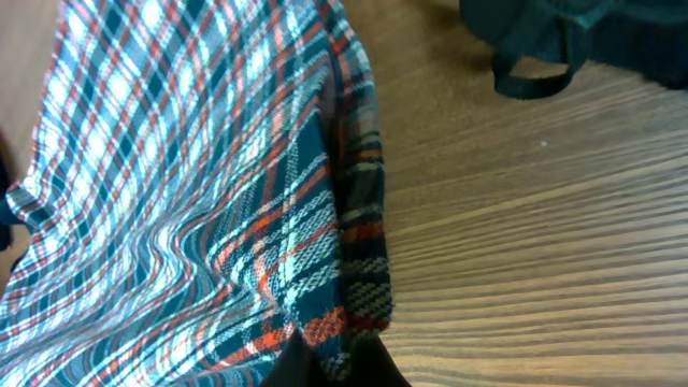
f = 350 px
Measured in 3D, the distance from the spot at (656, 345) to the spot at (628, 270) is 4.6 cm.
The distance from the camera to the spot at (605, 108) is 16.9 cm.
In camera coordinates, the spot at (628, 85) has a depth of 16.3 cm.
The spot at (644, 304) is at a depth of 18.6 cm.
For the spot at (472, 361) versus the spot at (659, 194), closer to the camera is the spot at (659, 194).
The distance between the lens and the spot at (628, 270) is 18.5 cm.
